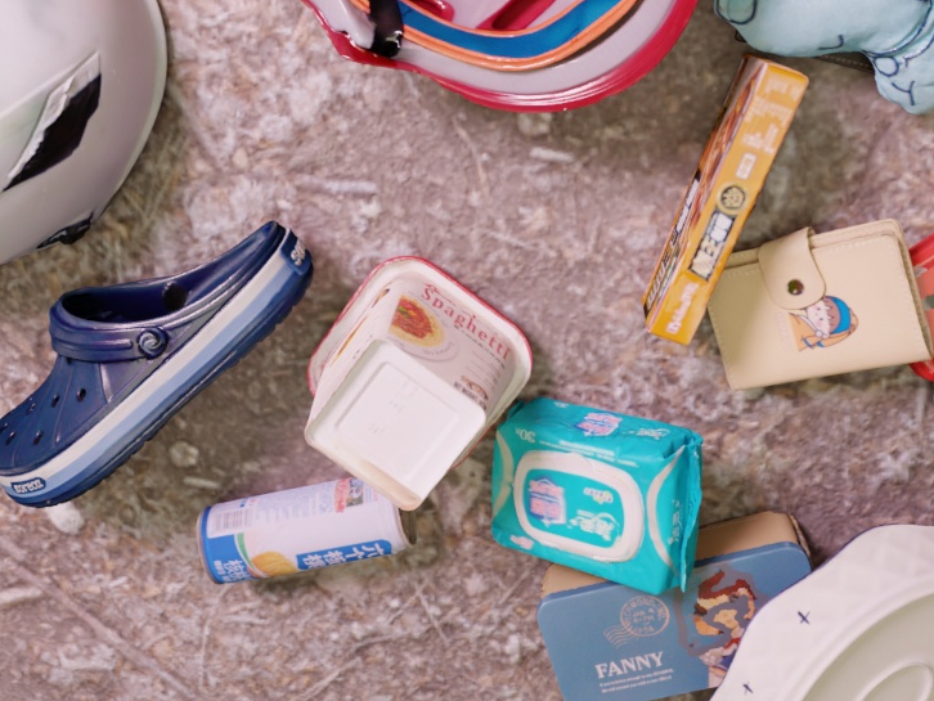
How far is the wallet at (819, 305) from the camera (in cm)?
67.0
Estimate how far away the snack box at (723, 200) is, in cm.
65.0
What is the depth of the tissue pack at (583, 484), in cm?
70.6
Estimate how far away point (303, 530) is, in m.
0.74
